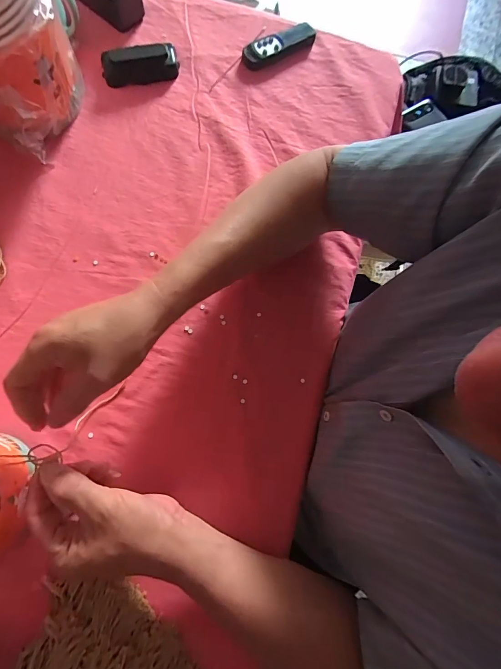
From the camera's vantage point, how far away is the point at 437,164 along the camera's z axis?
272 millimetres

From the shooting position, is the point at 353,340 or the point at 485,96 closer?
the point at 353,340

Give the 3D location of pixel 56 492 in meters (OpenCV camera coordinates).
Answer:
(-0.151, 0.120, 0.251)

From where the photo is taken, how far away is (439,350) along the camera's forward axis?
266 millimetres

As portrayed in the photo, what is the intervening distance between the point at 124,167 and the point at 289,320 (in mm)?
305

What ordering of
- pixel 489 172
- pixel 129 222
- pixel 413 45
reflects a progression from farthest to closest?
pixel 413 45 > pixel 129 222 > pixel 489 172

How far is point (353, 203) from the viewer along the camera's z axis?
333mm

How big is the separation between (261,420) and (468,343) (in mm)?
225

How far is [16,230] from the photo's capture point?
16.11 inches

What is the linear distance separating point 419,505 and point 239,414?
0.631 ft

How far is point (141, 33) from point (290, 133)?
28.6cm

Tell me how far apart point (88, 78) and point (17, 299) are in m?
0.334

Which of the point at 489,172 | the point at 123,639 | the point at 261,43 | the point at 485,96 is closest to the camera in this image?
the point at 489,172

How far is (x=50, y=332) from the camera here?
0.250 metres

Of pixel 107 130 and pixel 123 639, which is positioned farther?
pixel 107 130

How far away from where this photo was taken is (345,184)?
33.5 cm

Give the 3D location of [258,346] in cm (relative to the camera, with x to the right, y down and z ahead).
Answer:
(0.6, 1.2, 41.6)

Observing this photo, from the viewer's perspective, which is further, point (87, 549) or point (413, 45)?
point (413, 45)

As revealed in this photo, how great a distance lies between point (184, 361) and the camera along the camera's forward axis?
40.0 centimetres

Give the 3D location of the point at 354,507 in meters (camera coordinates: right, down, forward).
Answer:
(0.090, 0.154, 0.322)

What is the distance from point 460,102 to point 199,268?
2.123ft

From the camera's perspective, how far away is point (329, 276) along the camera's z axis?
0.443 meters

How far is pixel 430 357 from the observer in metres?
0.272
